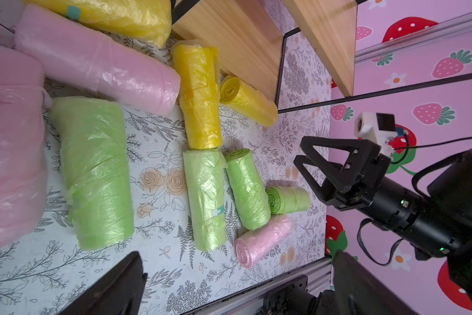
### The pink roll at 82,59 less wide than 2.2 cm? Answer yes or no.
No.

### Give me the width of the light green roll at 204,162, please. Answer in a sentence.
The light green roll at 204,162 is approximately 4.9 cm in width.

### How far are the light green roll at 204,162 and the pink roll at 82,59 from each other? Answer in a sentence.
The pink roll at 82,59 lies at a distance from the light green roll at 204,162 of about 16.6 cm.

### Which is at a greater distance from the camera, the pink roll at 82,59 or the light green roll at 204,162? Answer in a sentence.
Of the pink roll at 82,59 and the light green roll at 204,162, the one with the larger depth is the light green roll.

